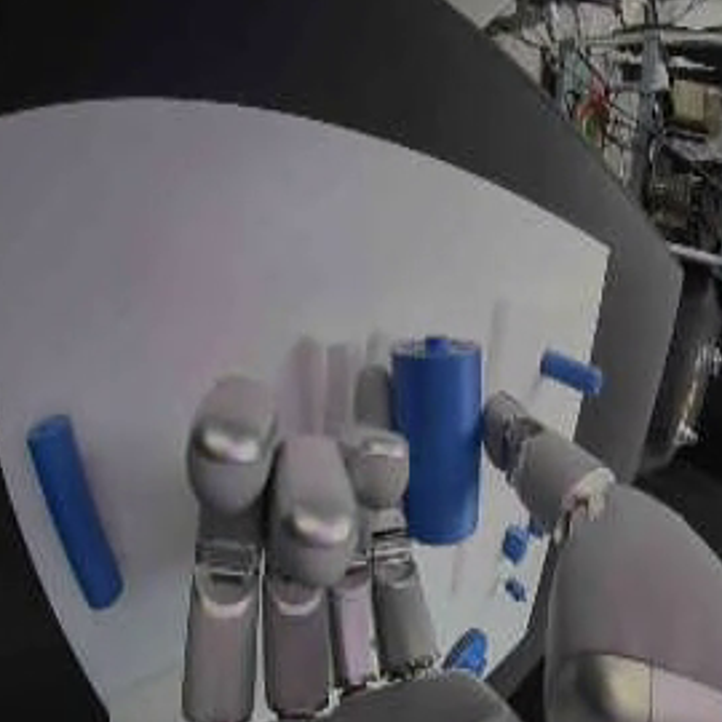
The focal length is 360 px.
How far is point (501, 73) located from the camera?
0.550 ft

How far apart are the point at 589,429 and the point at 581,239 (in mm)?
180

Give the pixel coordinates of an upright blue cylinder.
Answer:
(442, 437)

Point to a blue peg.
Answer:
(73, 509)

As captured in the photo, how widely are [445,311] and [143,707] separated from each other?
0.680 feet

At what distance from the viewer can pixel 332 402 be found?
0.490 ft

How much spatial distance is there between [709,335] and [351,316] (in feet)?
5.46

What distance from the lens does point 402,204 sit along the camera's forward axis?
15.1cm

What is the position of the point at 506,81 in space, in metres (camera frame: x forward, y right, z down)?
(0.171, 0.071, -0.127)

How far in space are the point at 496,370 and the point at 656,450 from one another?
1286 mm

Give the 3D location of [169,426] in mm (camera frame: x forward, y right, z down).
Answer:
(116, -66, 15)

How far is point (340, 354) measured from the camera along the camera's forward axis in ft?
0.49

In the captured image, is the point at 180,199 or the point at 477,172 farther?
the point at 477,172

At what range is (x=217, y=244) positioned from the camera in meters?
0.12

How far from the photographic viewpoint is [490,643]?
0.30 meters

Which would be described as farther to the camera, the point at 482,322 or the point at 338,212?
the point at 482,322

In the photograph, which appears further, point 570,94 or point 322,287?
point 570,94

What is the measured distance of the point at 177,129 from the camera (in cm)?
10.2

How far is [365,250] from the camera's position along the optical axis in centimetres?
14.6
